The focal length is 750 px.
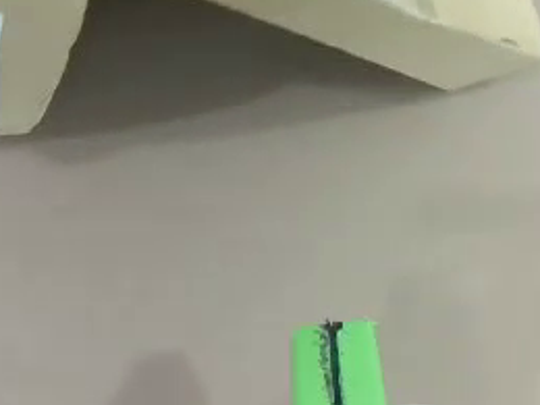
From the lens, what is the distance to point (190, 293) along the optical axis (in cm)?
24.8

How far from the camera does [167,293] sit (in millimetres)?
244

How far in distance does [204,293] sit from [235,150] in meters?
0.053

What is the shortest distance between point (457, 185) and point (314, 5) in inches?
6.37

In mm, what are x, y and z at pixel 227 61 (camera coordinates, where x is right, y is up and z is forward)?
(-15, 52, 273)

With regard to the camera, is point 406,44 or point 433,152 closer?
point 406,44

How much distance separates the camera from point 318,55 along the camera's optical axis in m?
0.290

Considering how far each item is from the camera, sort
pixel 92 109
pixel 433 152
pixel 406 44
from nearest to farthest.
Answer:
pixel 406 44 < pixel 92 109 < pixel 433 152

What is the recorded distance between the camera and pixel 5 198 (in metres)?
0.228

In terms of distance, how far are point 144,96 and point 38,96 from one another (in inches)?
2.69

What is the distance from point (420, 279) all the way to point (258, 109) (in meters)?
0.090

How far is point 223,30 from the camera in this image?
27.5 centimetres

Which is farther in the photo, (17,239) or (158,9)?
(158,9)

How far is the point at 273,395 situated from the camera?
0.826 ft

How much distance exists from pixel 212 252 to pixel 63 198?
53 millimetres

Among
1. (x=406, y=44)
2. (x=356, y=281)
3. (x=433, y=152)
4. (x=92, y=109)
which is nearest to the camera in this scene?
(x=406, y=44)

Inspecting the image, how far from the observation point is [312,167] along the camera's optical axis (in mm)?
278

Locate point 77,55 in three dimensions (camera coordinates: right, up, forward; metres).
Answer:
(-0.065, 0.050, 0.249)

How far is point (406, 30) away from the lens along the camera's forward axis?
0.205 metres

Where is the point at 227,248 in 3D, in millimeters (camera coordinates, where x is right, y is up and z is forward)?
(-14, -16, 257)

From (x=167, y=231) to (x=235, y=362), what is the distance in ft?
0.162

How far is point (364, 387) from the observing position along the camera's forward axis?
5.09 inches

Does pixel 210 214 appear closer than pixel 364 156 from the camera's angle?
Yes
